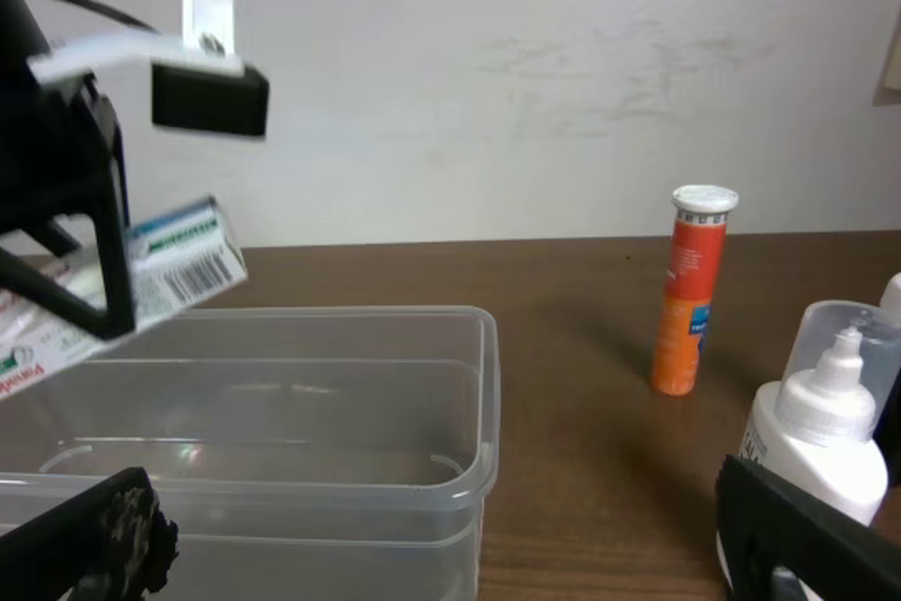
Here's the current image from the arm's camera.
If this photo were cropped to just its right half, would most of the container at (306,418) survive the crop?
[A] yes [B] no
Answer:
B
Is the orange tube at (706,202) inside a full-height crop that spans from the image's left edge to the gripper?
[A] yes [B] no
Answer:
B
